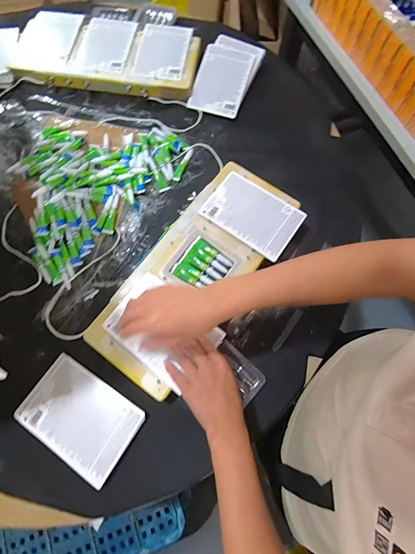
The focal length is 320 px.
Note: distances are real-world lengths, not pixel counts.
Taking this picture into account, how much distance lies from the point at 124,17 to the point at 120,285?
73.4cm

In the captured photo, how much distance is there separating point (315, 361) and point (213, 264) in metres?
0.243

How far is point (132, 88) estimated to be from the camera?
681 mm

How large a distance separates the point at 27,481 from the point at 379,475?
0.490 meters

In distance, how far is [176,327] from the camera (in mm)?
385

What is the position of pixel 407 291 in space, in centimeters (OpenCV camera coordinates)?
(21.6, 1.4, 34.6)

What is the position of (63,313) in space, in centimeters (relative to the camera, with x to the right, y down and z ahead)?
(-25.7, 6.3, 56.5)

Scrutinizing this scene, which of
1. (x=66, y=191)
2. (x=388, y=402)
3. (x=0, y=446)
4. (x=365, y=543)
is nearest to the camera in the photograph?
(x=365, y=543)

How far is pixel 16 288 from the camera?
1.875ft

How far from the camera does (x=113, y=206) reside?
60.7 cm

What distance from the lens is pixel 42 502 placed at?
19.24 inches

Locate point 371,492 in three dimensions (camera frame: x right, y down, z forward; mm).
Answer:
(125, 163, 254)

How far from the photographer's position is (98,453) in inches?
19.56

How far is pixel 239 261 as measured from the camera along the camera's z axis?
56.6 cm

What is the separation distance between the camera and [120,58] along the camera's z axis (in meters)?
0.690

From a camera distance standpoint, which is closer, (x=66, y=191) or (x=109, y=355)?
(x=109, y=355)

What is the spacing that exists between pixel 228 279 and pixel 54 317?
13.35 inches

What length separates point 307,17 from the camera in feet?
2.576

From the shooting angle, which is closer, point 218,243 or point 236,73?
point 218,243

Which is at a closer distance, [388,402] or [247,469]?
[388,402]

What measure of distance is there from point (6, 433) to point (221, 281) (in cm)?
42.0

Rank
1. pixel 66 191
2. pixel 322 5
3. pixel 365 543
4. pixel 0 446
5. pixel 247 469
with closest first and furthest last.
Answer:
pixel 365 543, pixel 247 469, pixel 0 446, pixel 66 191, pixel 322 5

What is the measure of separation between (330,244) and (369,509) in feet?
1.444
